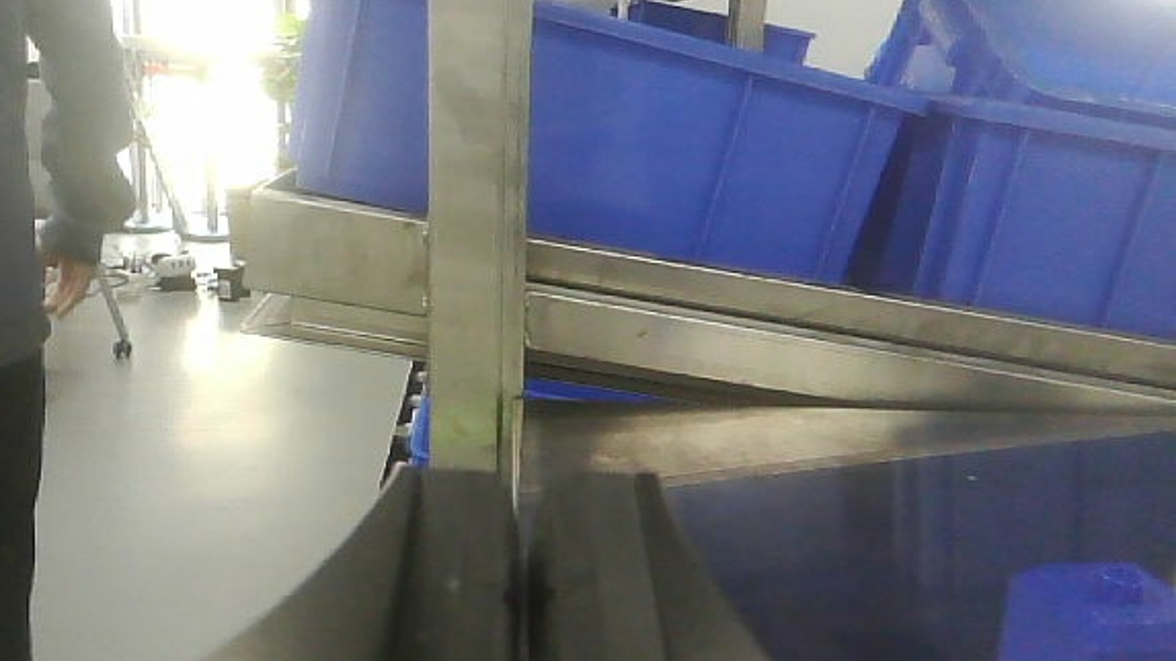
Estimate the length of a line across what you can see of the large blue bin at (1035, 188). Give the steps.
True span ~ 14.5 cm
Opposite edges: (1015, 310), (1048, 112)
Apparent span = sqrt((1048 - 1015)**2 + (310 - 112)**2) = 201 px
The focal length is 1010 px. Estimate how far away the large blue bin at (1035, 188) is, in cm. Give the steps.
Distance = focal length * true span / apparent span = 1010 * 14.5 / 201 = 72.9 cm
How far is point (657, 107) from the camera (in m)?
0.74
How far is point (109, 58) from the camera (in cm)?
105.9
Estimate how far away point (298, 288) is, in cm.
65.5
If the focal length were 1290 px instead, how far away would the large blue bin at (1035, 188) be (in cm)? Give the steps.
Distance = focal length * true span / apparent span = 1290 * 14.5 / 201 = 93.1 cm
